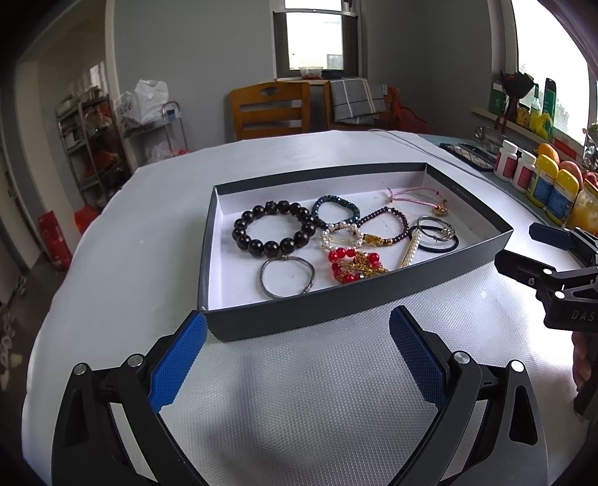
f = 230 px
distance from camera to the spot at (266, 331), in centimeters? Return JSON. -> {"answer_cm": 14.8}
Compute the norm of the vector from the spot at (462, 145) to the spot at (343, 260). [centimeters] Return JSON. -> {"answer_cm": 64.7}
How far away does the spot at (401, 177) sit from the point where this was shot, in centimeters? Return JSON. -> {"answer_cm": 29.2}
